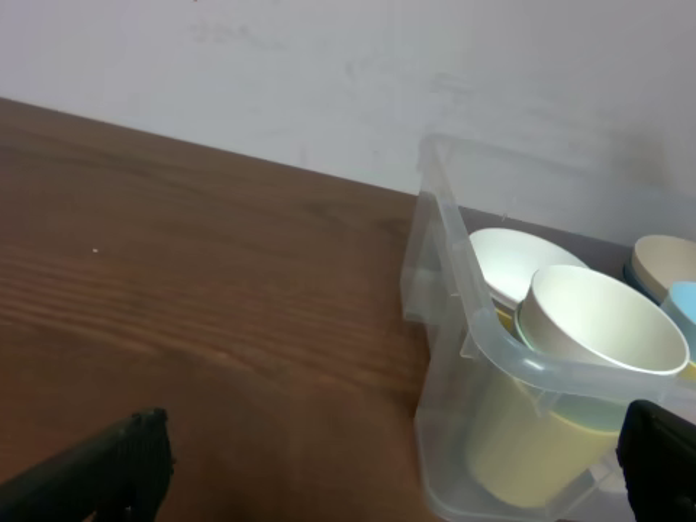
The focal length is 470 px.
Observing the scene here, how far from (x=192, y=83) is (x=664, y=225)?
0.54 metres

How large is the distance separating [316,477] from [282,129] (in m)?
0.44

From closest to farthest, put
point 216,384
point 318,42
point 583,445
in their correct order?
point 583,445 → point 216,384 → point 318,42

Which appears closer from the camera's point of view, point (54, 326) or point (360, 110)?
point (54, 326)

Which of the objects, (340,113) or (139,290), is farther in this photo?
(340,113)

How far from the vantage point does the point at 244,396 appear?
11.90 inches

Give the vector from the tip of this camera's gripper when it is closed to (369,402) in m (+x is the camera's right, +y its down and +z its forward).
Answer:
(0.008, 0.061, 0.223)

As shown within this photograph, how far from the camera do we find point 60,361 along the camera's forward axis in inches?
11.74

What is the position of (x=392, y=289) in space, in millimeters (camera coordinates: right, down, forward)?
(41, 26, 433)

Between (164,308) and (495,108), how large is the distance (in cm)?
43.2

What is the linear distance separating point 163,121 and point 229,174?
0.409 feet

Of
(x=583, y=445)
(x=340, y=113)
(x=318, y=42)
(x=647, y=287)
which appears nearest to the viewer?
(x=583, y=445)

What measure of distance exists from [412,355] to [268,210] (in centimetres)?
23.3

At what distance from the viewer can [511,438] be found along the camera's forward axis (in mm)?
211

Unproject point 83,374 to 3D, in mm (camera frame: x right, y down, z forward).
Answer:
(-158, 68, 293)

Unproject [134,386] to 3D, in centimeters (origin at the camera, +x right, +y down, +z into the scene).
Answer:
(-12.8, 7.6, 29.3)

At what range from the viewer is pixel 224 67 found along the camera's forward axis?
0.56 metres

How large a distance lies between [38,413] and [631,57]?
0.64 meters

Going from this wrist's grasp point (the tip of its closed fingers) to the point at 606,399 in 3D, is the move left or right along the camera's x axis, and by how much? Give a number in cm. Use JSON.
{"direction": "right", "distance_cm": 9.2}

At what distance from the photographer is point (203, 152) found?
59.7 centimetres

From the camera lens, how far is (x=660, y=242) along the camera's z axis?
1.340ft

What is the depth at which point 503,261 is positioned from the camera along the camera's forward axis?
1.353ft

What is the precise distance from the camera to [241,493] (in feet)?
0.82

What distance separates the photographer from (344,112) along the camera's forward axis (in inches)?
22.68

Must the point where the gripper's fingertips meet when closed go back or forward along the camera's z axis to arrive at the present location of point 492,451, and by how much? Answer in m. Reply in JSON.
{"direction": "forward", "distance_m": 0.127}

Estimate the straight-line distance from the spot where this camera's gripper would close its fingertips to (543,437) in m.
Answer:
0.14

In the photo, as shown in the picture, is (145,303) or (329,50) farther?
(329,50)
